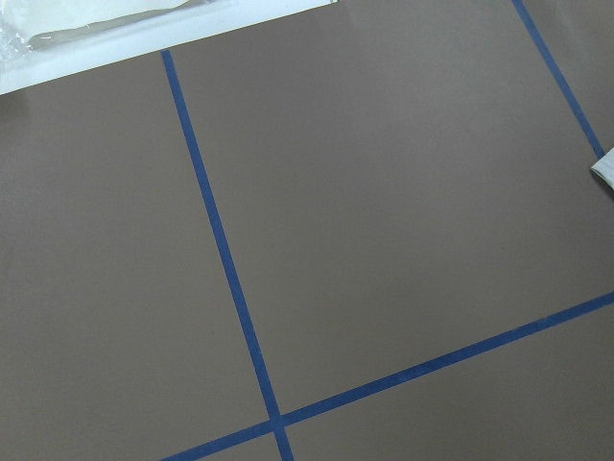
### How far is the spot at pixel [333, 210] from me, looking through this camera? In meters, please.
0.447

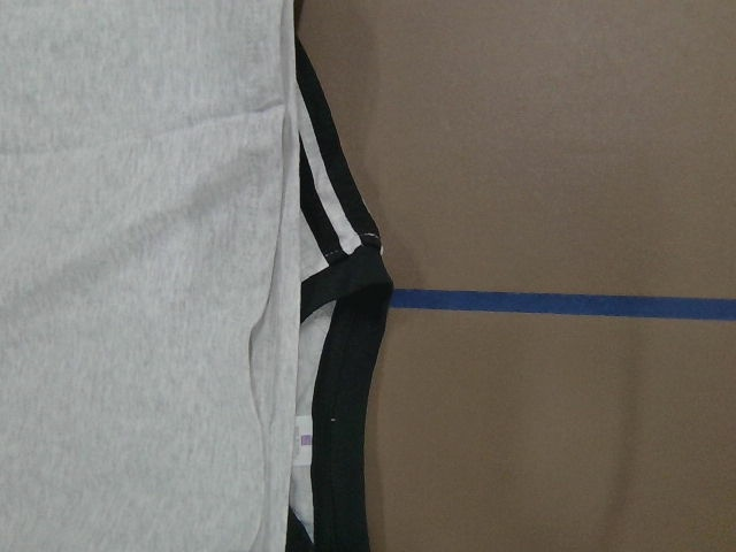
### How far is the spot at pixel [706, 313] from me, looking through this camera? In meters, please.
0.247

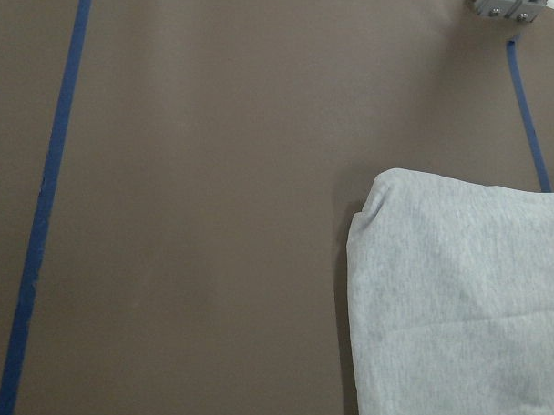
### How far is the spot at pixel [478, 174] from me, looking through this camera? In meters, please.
0.356

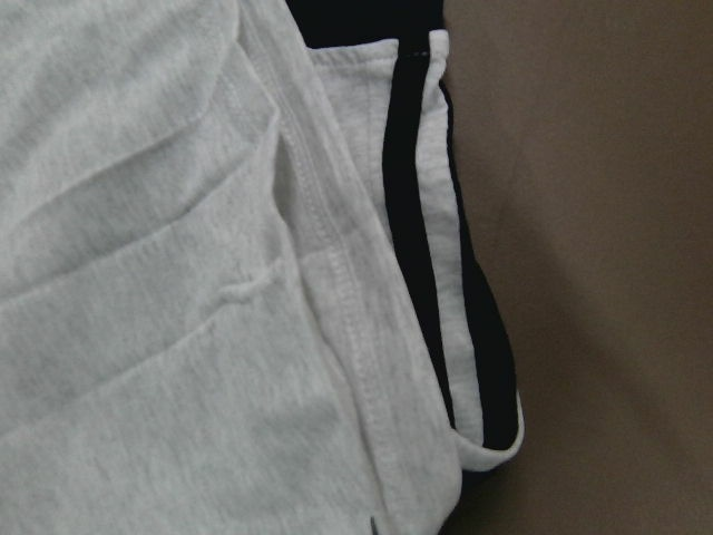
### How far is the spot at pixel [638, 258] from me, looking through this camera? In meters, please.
0.174

